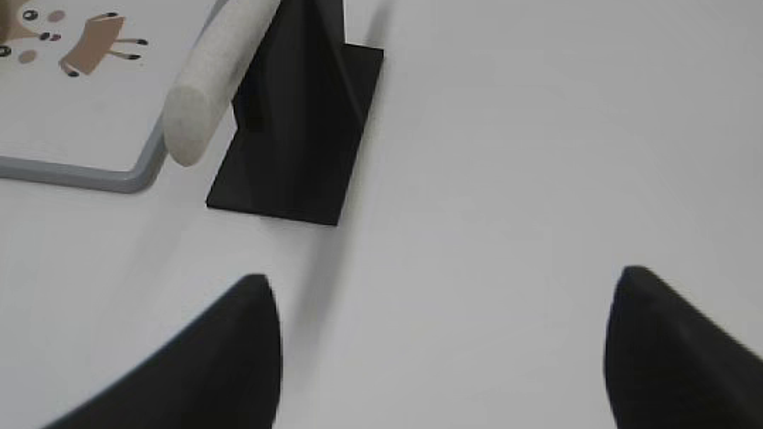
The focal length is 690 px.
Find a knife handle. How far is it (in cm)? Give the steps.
Pixel: (203, 91)
Edge pixels: (200, 39), (249, 65)
Span in the image = √((249 − 200)² + (65 − 39)²) = 55 px
True span ≈ 2.2 cm
Depth = focal length × true span / span in the image = 690 × 2.2 / 55 = 27.6 cm
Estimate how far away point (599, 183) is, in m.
0.448
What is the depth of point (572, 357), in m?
0.373
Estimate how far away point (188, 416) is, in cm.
8.2
